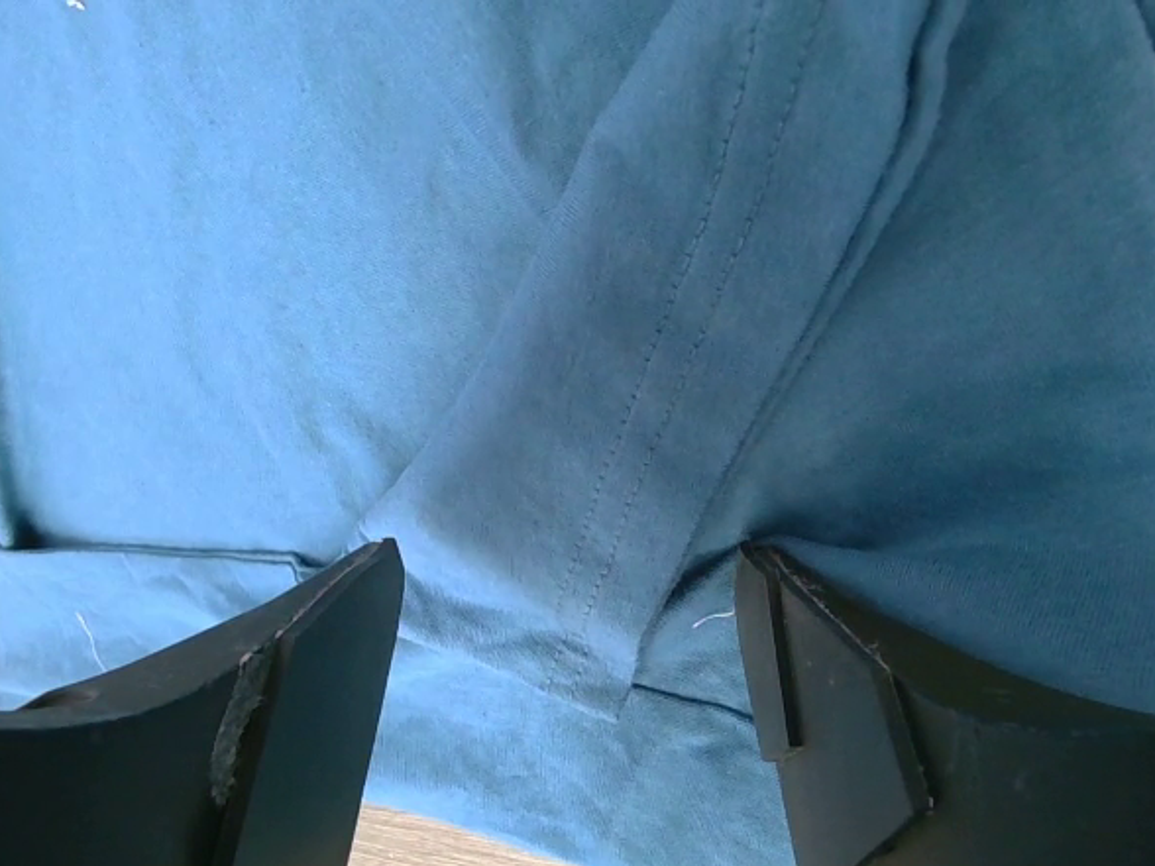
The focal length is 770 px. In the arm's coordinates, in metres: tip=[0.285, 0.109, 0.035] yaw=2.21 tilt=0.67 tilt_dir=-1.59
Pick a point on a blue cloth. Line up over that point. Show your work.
Blue cloth: pixel (560, 295)
Where the gripper would land: (585, 548)
Error right in the picture ≈ -0.005 m
Error up in the picture ≈ 0.050 m
Picture right, in the arm's axes = (cos(yaw), sin(yaw)) = (cos(2.21), sin(2.21)) = (-0.597, 0.803)
Picture up, in the arm's axes = (-sin(yaw), cos(yaw)) = (-0.803, -0.597)
Move = error right * picture right + error up * picture up = -0.005 * (-0.597, 0.803) + 0.050 * (-0.803, -0.597) = (-0.037, -0.034) m
New position = tip + move = (0.285, 0.109) + (-0.037, -0.034) = (0.248, 0.075) m
Length of the move = sqrt((-0.037)^2 + (-0.034)^2) = 0.050 m
Lined up before moving (within 0.02 m)? 0.050 >= 0.02, so no
